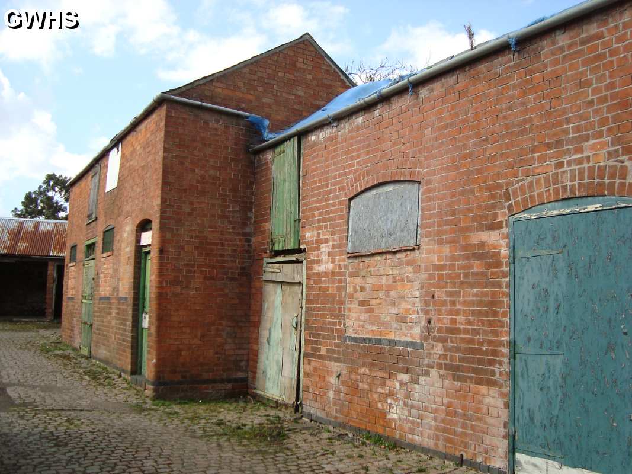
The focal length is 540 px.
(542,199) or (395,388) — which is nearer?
(542,199)

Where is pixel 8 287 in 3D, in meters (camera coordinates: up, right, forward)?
(-2.67, -16.37, 28.81)

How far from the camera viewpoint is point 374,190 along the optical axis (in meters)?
6.85

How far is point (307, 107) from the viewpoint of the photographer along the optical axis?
11.0m

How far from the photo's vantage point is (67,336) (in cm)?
1623

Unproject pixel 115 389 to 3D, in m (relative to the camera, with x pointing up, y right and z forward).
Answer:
(-2.67, -3.52, 9.48)

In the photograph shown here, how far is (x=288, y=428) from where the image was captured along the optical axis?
7.06m

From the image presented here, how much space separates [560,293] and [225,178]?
6222 millimetres

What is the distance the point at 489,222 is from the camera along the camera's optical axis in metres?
5.29

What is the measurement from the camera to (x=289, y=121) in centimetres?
1064

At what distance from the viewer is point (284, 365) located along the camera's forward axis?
8289mm

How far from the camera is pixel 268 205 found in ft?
29.9

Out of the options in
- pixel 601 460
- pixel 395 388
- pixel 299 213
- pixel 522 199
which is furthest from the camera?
pixel 299 213

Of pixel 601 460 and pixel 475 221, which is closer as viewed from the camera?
pixel 601 460

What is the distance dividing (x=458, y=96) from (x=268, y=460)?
437cm

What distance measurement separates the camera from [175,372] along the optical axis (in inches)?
343

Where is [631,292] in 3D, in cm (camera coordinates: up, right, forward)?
(-42, 241, 413)

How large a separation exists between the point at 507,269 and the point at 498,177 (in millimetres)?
896

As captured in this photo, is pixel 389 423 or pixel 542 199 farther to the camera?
pixel 389 423

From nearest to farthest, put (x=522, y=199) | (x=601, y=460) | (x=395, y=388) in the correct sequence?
(x=601, y=460) < (x=522, y=199) < (x=395, y=388)

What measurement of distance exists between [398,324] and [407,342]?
0.79ft

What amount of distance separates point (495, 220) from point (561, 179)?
75cm

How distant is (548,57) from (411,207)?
82.9 inches
